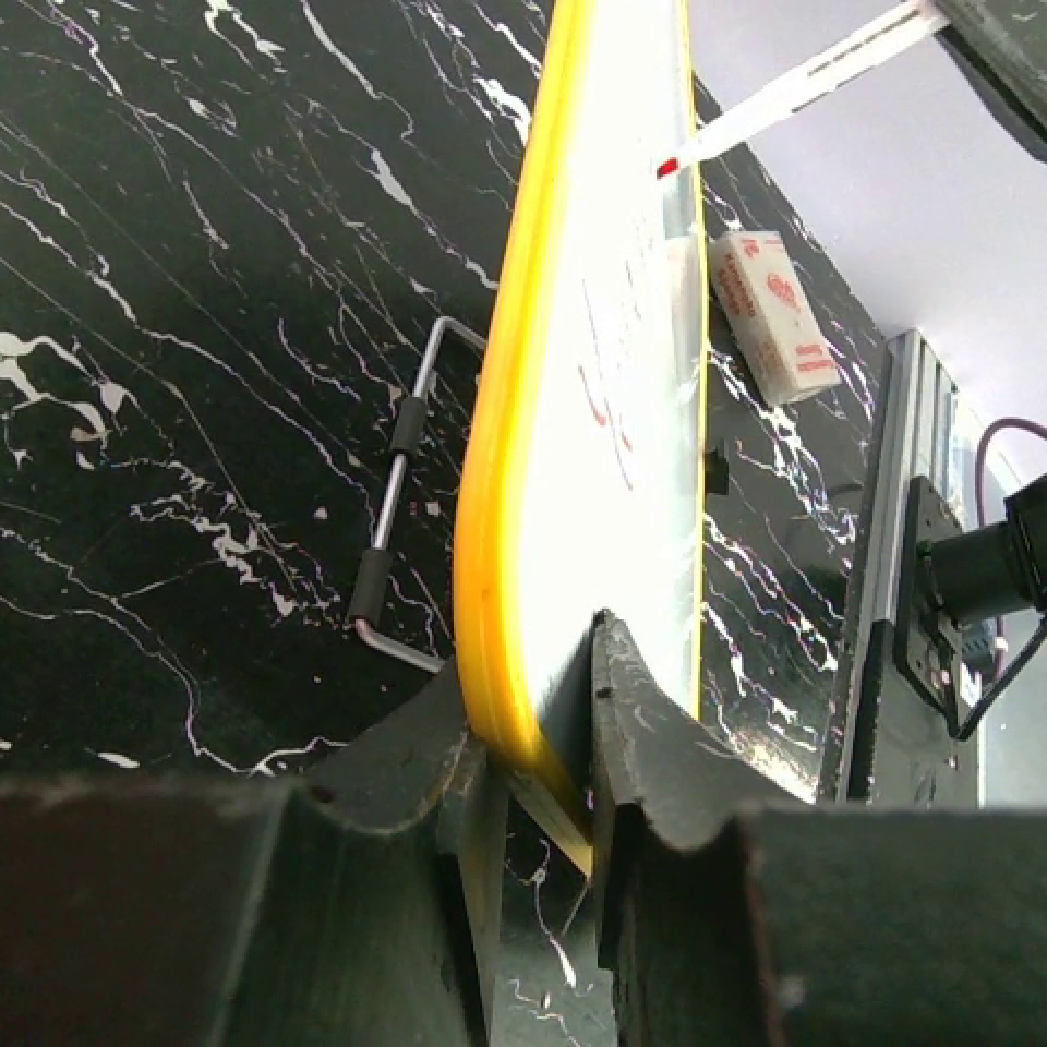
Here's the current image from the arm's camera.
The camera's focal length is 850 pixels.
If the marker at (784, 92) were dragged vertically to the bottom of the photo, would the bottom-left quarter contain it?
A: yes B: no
B: no
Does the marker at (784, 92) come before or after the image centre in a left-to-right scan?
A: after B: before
A: after
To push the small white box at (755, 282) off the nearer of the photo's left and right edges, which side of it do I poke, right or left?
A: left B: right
A: left
